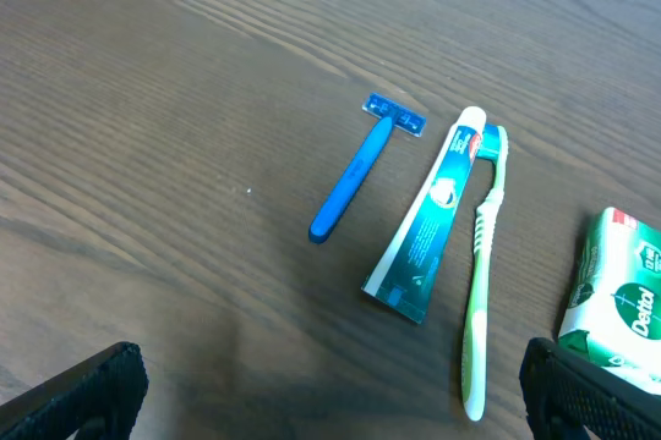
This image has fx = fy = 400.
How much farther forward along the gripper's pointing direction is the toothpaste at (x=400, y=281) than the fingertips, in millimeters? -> About 94 millimeters.
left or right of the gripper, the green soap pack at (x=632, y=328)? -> Right.
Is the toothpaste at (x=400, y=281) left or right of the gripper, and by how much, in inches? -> 1.5 inches right.
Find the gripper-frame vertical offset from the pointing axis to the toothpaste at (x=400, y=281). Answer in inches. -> 1.7 inches down.
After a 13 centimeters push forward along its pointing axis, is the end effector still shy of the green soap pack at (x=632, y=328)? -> No.
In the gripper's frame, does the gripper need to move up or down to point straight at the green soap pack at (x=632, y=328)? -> Down.
